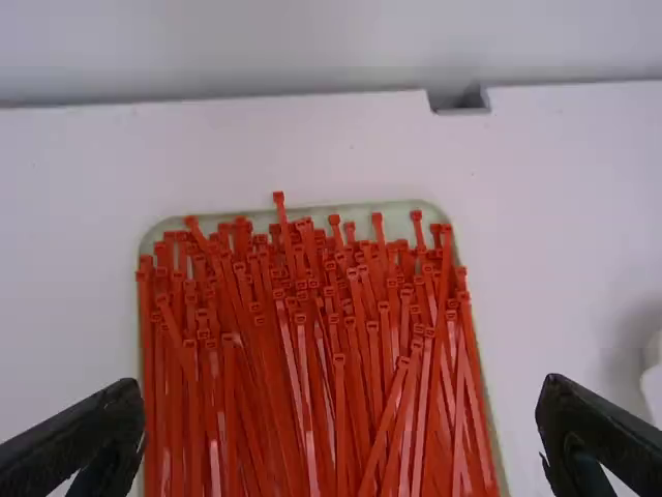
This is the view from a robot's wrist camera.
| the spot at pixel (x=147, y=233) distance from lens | 322 millimetres |
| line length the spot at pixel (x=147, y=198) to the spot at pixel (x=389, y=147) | 220 millimetres |
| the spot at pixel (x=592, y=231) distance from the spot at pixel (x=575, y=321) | 93 millimetres |
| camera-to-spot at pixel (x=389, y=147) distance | 384 millimetres |
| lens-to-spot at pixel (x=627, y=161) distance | 418 millimetres |
